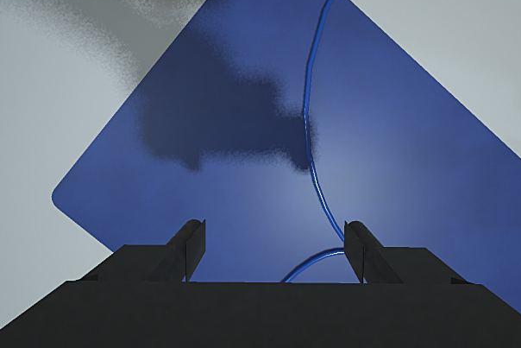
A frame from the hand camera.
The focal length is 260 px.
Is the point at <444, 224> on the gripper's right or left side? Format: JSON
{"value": "right"}

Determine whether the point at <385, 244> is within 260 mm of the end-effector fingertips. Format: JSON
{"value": true}

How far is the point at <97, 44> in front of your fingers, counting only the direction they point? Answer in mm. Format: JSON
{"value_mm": 95}

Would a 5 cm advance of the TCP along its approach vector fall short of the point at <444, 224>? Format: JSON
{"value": true}

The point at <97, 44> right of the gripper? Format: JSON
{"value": false}

